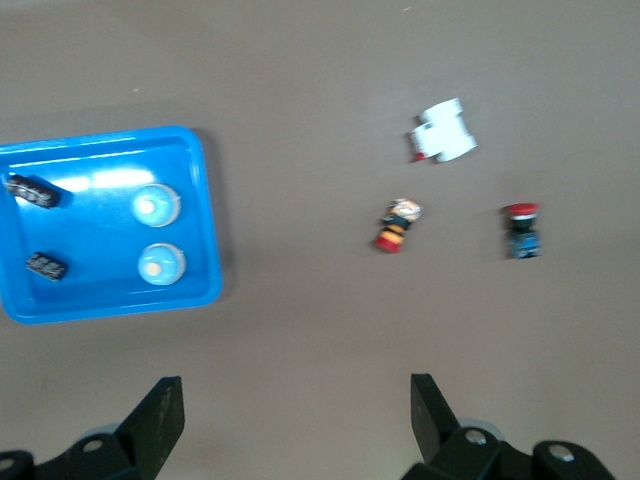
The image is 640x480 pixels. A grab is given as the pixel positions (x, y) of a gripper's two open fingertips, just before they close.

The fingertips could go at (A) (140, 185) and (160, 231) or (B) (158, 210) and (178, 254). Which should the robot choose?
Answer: A

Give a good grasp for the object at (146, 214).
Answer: [[154, 177], [166, 232]]

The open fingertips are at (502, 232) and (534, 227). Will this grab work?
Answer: Yes

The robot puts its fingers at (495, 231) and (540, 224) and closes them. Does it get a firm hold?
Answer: Yes

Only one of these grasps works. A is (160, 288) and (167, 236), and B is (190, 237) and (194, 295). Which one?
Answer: A

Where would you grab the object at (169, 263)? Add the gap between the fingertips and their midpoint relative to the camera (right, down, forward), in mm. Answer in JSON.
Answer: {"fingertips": [[150, 238], [178, 286]], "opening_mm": 83, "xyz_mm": [-239, 32, 585]}

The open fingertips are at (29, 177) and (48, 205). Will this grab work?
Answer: No

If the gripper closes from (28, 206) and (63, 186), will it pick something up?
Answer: Yes

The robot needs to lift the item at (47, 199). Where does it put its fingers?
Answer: [[25, 210], [51, 171]]

